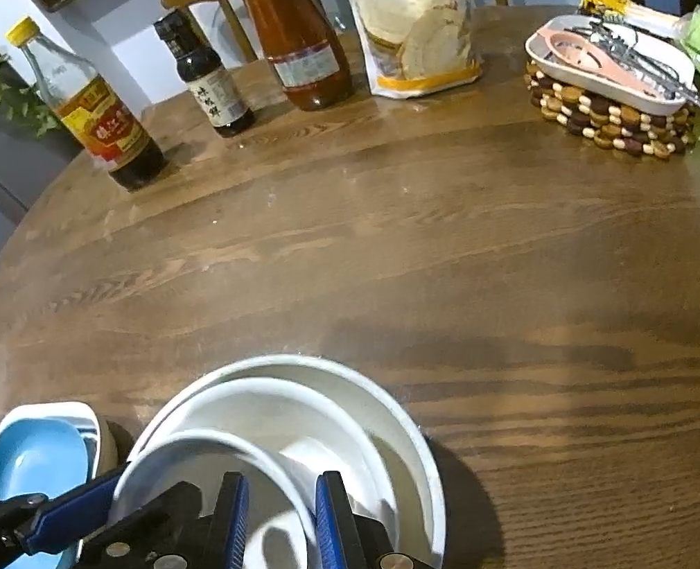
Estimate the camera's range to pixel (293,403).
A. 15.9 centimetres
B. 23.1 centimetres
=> A
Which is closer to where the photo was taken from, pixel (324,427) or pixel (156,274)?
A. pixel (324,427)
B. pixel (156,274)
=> A
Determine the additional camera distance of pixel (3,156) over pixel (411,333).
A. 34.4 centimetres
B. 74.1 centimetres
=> B
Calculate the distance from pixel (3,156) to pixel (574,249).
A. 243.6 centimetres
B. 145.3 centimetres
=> B
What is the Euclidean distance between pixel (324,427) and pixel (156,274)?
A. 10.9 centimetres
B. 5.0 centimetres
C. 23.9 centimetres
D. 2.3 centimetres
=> C
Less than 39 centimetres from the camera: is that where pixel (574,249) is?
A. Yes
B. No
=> A
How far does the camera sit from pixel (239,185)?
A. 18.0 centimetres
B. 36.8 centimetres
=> B
